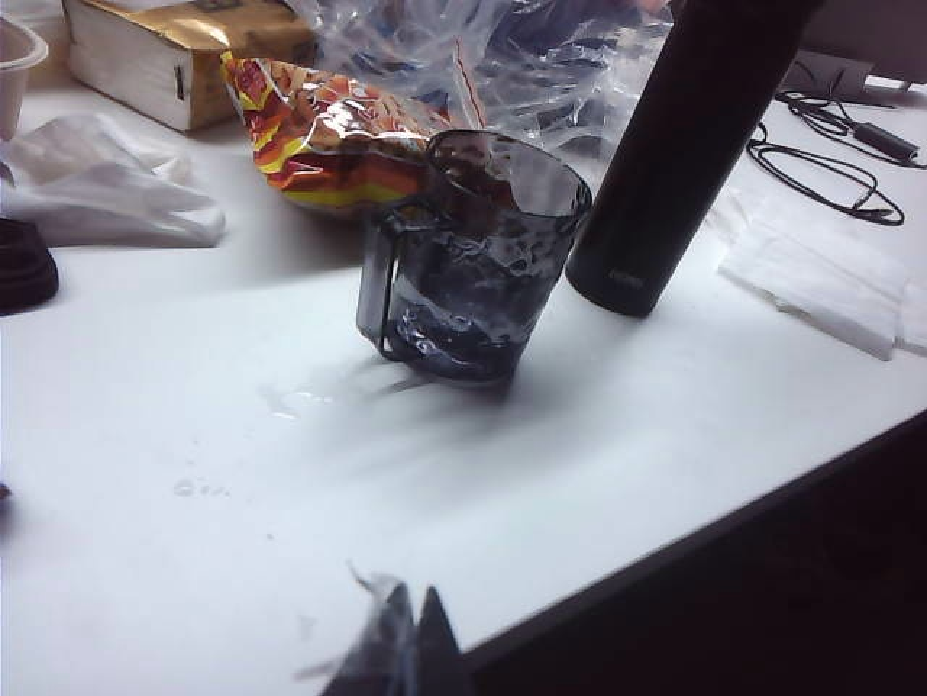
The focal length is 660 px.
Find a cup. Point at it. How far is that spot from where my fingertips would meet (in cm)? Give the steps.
Where the fingertips would meet: pixel (411, 613), depth ~ 9.5 cm
Cup: pixel (471, 261), depth ~ 27.3 cm
Forward = object depth - fingertip depth = 27.3 - 9.5 = 17.8 cm
Right of the fingertips ~ 0.7 cm
Down from the fingertips ~ -7.5 cm
Distance = sqrt(forward**2 + right**2 + down**2) = sqrt(17.8**2 + 0.7**2 + (-7.5)**2) = 19.3 cm
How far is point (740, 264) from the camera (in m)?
0.520
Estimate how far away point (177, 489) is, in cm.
23.3
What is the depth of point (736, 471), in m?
0.333
